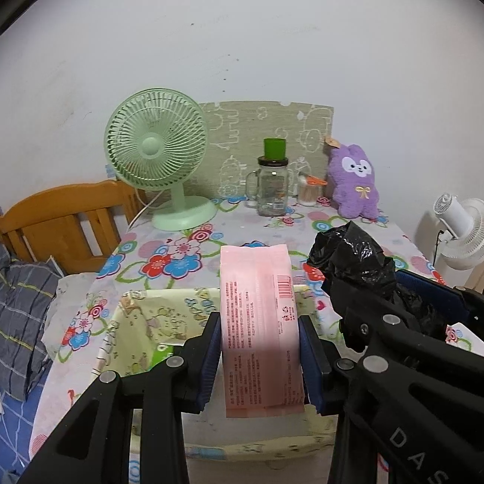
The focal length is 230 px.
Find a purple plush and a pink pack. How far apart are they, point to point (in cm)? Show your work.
Purple plush: pixel (349, 168), depth ≈ 53.8 cm
Pink pack: pixel (258, 311), depth ≈ 11.1 cm
Gap in the image plane ≈ 36.1 cm
Depth gap = 53.8 − 11.1 = 42.7 cm
Distance = √(gap in the image plane² + depth gap²) = √(36.1² + 42.7²) = 55.9 cm
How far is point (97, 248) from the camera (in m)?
0.713
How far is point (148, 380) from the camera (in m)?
0.064
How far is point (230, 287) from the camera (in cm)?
11.6
